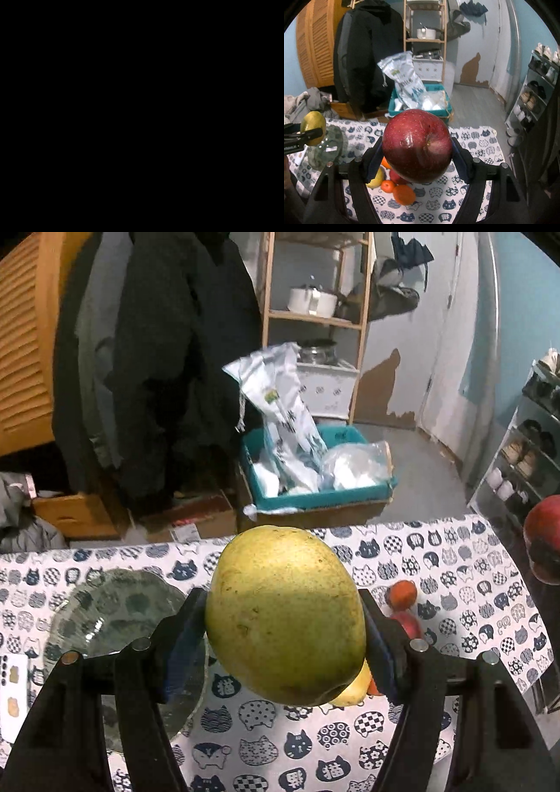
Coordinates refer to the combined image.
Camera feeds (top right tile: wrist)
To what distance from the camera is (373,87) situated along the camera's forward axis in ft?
2.248

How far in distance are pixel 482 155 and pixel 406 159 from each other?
0.373m

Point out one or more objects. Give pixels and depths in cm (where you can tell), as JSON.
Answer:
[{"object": "dark red apple", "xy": [417, 146], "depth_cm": 8.1}, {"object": "yellow fruit", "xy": [376, 179]}]

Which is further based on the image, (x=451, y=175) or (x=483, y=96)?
(x=483, y=96)

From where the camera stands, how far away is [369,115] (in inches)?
35.28

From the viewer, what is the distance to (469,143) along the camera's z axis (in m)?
0.374

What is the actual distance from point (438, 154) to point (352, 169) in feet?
0.233

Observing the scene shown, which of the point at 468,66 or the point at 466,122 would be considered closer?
the point at 466,122

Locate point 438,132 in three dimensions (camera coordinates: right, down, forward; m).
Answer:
(0.019, 0.019, 0.096)

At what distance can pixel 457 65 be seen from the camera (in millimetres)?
1423

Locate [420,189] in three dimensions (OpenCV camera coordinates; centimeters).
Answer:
(1.1, 24.0, 26.4)

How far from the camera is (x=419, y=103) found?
2.006 feet

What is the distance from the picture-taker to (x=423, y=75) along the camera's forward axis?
74.7 centimetres

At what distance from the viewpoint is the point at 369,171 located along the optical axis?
0.217ft

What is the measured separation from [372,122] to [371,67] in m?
0.361

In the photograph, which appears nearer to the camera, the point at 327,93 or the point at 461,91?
the point at 327,93

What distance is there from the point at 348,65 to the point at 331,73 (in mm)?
340

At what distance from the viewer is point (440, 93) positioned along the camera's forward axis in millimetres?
538
